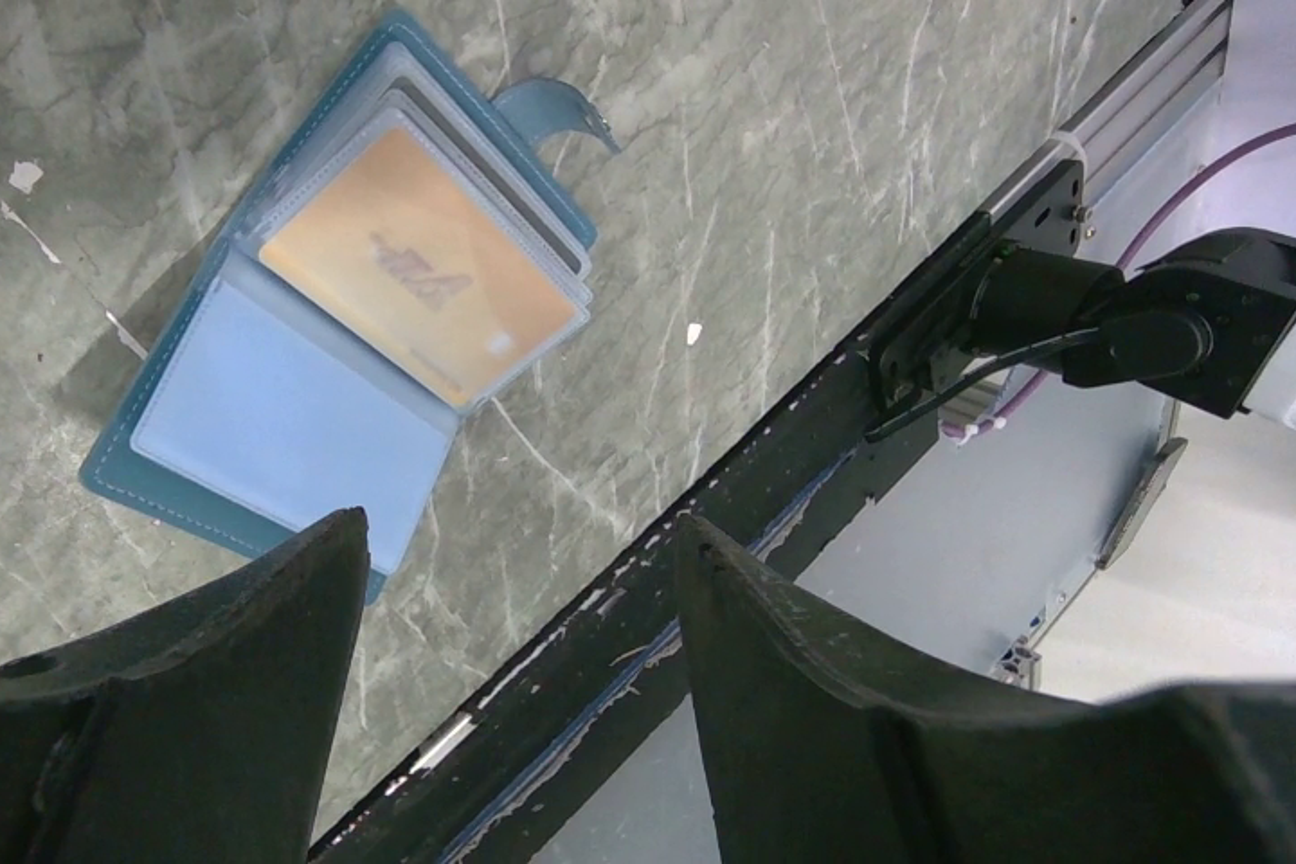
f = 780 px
how wide is the tan card, more than 100 millimetres?
A: No
B: Yes
-> A: No
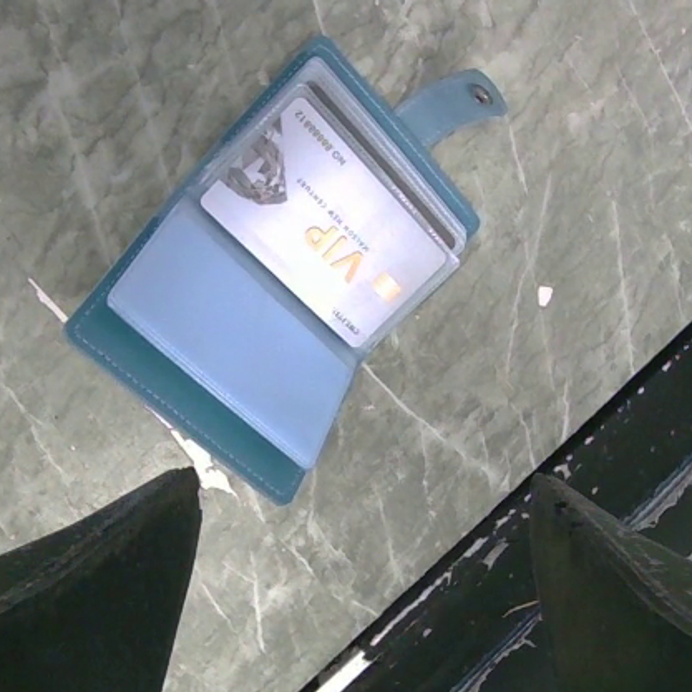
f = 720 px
how wide is the pale VIP card, more than 100 millimetres?
A: Yes
B: No
-> B: No
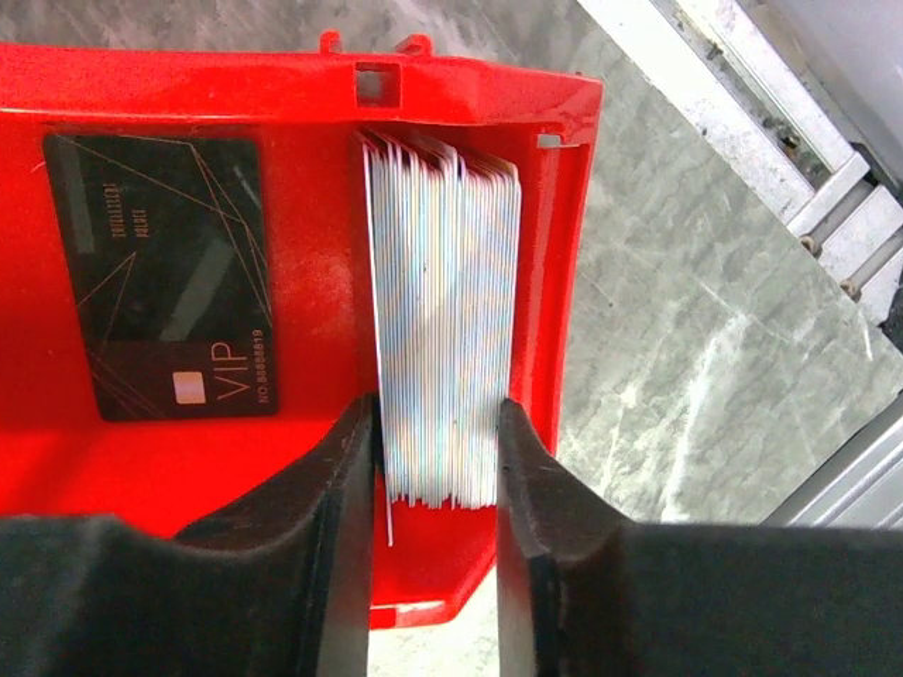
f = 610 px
how wide is the black VIP card, more than 71 millimetres?
A: Yes
B: No
-> B: No
